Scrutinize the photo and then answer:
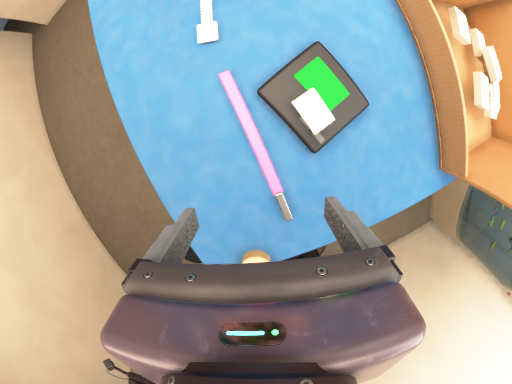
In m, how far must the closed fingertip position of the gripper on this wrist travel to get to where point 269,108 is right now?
0.239

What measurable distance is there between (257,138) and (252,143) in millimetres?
13

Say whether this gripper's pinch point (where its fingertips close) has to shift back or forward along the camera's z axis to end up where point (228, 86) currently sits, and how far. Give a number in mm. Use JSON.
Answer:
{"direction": "forward", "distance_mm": 145}

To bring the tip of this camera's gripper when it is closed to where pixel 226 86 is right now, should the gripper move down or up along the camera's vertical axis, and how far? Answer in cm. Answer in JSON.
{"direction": "up", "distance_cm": 20.6}

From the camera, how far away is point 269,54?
0.290 metres

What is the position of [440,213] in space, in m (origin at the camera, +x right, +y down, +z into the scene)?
(1.541, 0.180, 1.092)

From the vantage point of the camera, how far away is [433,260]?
0.972 meters

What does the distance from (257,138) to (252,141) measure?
0.011 m

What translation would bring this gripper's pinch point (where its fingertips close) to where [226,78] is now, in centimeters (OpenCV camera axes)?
(-5.6, -22.0, 13.9)

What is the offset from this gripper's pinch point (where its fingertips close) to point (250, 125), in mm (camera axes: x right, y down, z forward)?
(-13, -137, 173)

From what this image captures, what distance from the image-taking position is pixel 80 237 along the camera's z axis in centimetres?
119.3

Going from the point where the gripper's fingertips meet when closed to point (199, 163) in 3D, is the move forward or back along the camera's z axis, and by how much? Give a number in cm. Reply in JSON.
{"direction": "forward", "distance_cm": 20.8}

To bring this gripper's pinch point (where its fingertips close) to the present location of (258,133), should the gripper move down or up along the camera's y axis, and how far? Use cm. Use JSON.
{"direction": "up", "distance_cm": 12.4}

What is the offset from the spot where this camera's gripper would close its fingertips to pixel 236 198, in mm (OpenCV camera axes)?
(-44, -4, 236)

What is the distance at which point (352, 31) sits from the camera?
259 mm

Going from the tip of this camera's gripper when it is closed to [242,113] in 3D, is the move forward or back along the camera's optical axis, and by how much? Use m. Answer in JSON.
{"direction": "forward", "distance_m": 0.164}

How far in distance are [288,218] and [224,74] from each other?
311 mm

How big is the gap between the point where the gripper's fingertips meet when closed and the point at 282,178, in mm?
229

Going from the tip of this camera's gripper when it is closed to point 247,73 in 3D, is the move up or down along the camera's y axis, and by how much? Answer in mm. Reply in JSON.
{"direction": "up", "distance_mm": 232}

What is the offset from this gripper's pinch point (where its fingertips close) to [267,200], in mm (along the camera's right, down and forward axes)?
(20, 0, 237)
